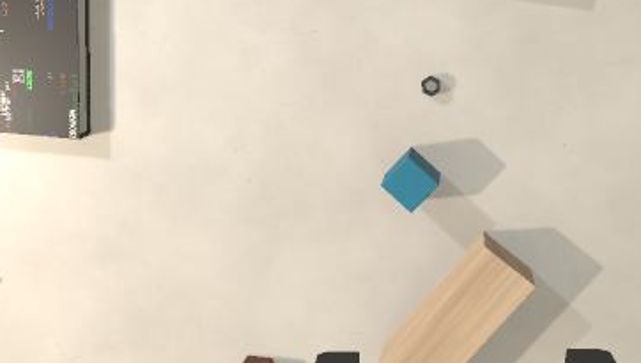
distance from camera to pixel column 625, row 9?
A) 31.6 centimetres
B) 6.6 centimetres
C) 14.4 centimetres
A)
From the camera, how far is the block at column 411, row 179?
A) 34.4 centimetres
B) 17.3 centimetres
A)
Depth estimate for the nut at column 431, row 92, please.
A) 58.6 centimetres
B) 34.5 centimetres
B)
